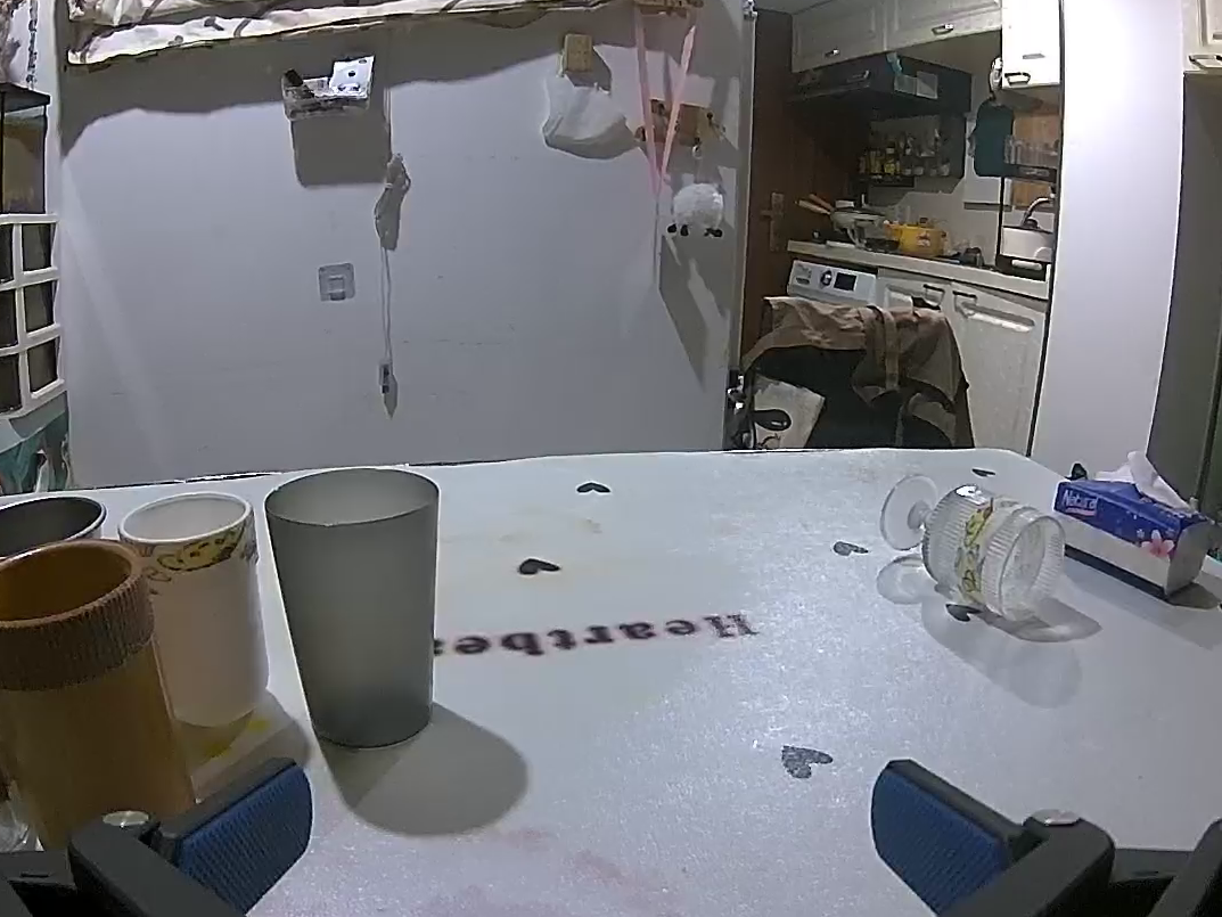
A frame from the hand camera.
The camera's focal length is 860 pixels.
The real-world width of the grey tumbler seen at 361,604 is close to 6.7 centimeters.
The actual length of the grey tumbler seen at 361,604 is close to 12.8 centimeters.
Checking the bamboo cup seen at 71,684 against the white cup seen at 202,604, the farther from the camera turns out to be the white cup.
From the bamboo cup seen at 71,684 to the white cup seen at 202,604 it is 11.5 centimeters.
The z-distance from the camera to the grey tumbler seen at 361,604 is 34.7 centimeters.
